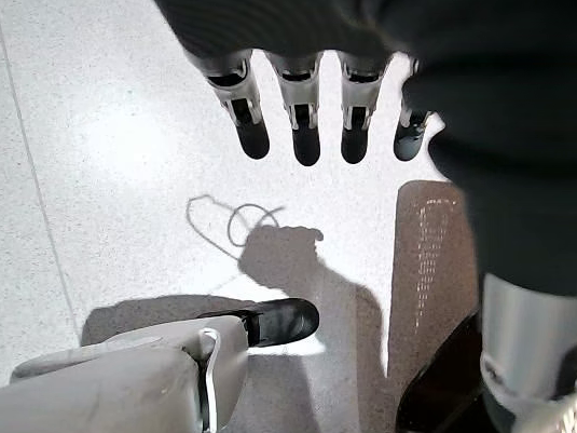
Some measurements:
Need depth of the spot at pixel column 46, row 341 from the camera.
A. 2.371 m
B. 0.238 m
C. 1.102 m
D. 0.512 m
D. 0.512 m

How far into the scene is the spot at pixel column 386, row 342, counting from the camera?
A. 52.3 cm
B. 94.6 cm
A. 52.3 cm

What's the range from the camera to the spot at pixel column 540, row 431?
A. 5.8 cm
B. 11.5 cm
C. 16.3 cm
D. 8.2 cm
D. 8.2 cm

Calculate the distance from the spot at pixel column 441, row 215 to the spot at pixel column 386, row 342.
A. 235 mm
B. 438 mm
A. 235 mm

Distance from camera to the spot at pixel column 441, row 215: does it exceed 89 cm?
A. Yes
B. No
B. No

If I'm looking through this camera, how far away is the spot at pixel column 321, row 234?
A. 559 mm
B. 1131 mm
A. 559 mm

